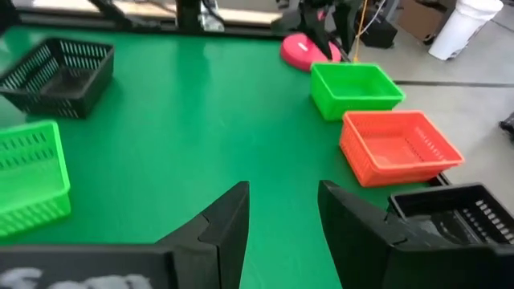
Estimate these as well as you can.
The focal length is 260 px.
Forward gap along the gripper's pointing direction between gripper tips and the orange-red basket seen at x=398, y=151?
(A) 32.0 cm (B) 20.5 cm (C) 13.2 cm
(A) 32.0 cm
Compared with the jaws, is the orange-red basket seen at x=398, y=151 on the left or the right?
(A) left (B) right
(B) right
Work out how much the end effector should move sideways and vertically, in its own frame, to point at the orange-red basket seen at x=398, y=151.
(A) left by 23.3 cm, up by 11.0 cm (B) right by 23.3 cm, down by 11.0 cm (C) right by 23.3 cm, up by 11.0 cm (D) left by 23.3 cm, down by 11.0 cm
(B) right by 23.3 cm, down by 11.0 cm
